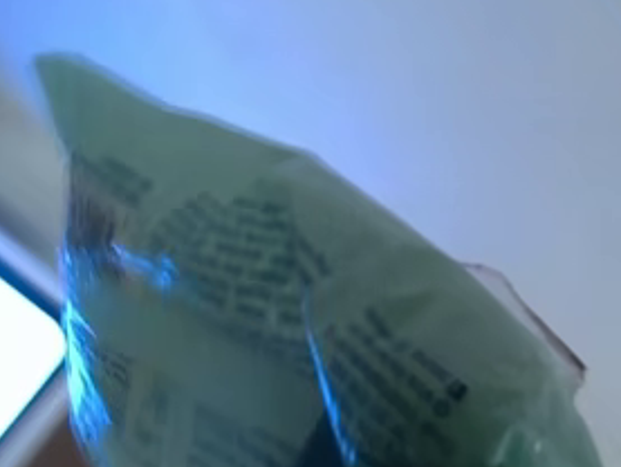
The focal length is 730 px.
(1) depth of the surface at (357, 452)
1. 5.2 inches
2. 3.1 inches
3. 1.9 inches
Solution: 2. 3.1 inches
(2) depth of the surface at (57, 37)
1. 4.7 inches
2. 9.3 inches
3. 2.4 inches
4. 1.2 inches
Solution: 2. 9.3 inches
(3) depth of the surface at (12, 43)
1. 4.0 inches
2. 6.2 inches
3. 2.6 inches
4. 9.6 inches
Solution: 4. 9.6 inches
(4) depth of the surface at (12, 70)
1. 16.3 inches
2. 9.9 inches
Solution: 2. 9.9 inches
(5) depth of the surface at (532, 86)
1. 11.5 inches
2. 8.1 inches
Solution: 2. 8.1 inches
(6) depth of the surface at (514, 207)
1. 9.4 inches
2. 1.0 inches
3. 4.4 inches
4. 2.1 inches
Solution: 1. 9.4 inches
